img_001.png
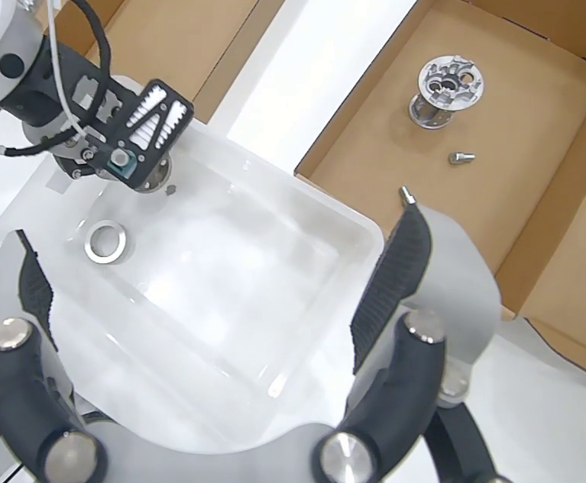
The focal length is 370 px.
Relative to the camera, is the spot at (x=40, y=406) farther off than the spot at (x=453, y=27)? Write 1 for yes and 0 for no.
0
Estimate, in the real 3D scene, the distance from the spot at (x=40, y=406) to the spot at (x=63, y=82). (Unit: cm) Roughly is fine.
22
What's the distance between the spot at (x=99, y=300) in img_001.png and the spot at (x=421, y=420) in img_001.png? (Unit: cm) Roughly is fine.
39
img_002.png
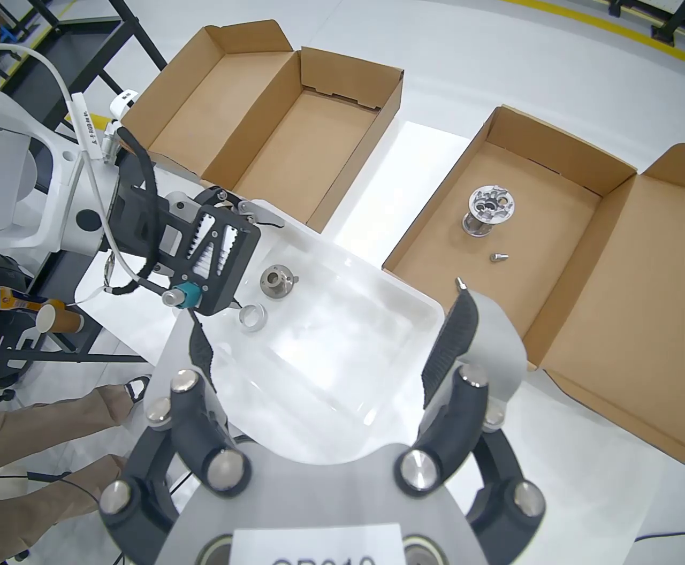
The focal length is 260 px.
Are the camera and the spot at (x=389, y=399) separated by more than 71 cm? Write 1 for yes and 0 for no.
0
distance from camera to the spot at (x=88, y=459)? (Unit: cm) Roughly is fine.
96
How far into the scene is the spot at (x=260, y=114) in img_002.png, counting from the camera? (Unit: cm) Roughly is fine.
45
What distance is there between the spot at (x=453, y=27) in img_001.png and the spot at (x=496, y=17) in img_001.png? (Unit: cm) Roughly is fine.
5
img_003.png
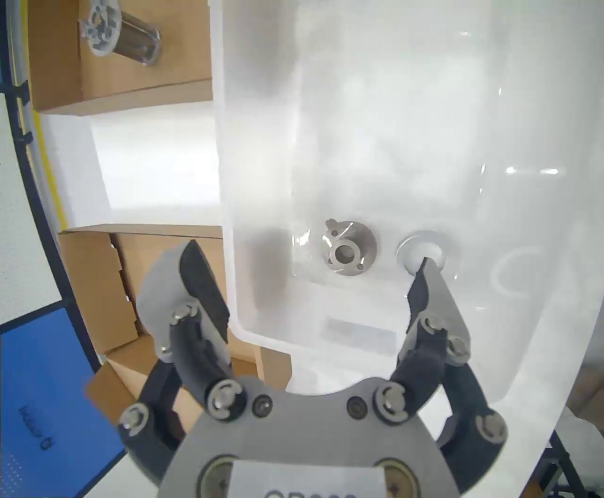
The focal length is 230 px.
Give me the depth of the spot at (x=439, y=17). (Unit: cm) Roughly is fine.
16
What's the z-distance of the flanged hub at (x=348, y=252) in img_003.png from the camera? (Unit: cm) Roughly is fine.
22
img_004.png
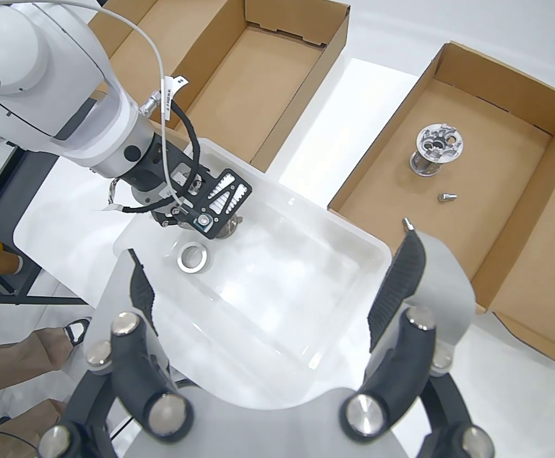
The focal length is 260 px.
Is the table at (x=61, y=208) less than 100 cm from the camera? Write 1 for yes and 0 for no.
1
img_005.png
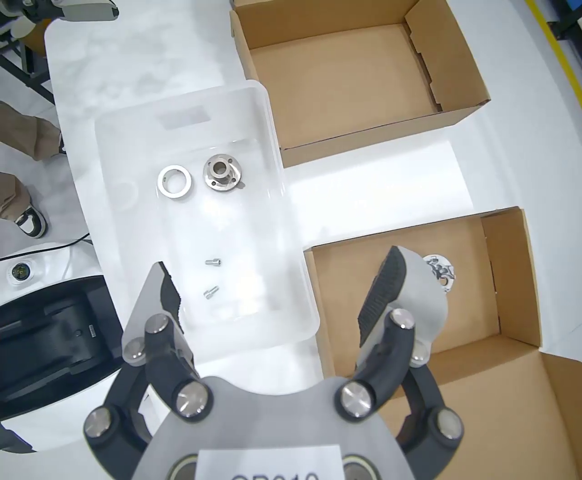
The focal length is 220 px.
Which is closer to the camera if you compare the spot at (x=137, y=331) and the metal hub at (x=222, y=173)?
spot at (x=137, y=331)
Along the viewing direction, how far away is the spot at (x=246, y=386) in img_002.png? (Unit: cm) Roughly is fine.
39
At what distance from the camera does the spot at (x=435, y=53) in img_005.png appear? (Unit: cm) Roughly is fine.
30
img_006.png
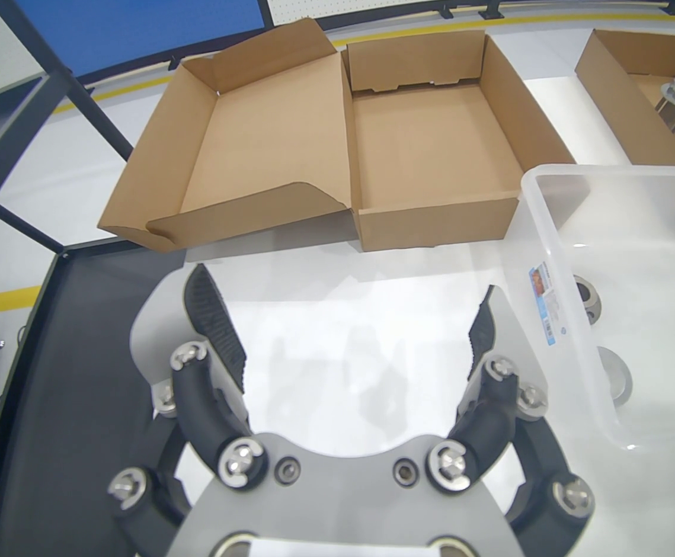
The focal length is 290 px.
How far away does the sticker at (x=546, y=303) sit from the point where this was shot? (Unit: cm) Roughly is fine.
20
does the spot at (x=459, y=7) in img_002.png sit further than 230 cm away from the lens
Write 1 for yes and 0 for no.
0
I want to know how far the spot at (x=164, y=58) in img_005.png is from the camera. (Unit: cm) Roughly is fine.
33
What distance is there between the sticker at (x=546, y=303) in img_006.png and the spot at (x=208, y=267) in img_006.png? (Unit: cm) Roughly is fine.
31
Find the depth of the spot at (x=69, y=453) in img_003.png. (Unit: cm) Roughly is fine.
109
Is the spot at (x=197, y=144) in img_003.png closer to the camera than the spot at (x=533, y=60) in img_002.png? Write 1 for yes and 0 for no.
1
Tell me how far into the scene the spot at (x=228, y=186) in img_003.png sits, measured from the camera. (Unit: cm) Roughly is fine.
16
